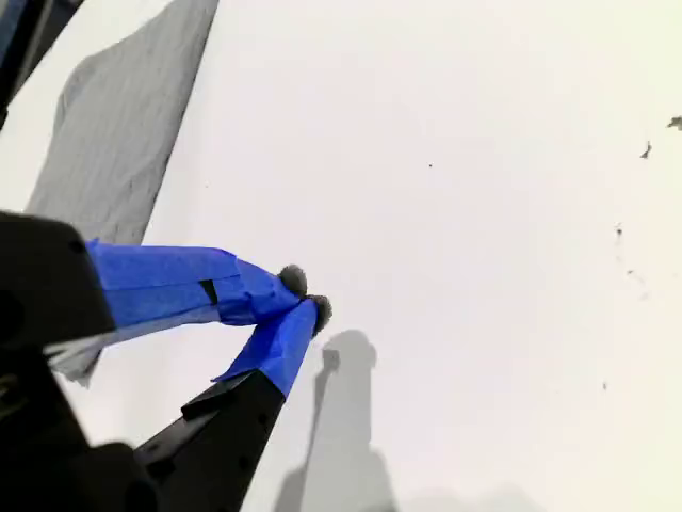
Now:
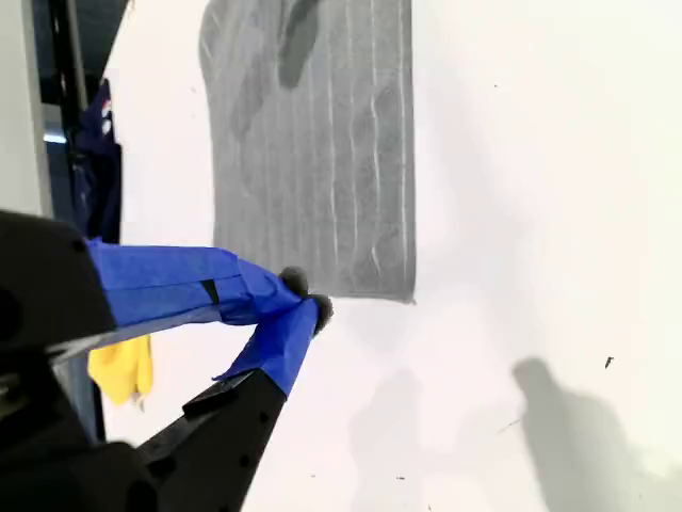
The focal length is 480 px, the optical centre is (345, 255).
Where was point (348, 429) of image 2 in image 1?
out of view
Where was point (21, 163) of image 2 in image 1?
out of view
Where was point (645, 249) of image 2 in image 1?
[218, 352]
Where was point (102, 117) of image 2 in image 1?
out of view
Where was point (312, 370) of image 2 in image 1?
out of view
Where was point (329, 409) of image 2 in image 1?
out of view
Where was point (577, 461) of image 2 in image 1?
out of view
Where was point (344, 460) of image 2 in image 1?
out of view
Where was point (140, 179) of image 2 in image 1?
out of view
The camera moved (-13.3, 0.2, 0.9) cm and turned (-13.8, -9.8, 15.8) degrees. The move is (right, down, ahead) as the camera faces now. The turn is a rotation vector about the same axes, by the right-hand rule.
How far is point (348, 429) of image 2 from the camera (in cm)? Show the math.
Same point in image 1: out of view, so can't triangulate
Estimated depth ≈ 32.4 cm
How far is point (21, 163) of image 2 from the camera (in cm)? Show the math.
Same point in image 1: out of view, so can't triangulate
Estimated depth ≈ 79.7 cm
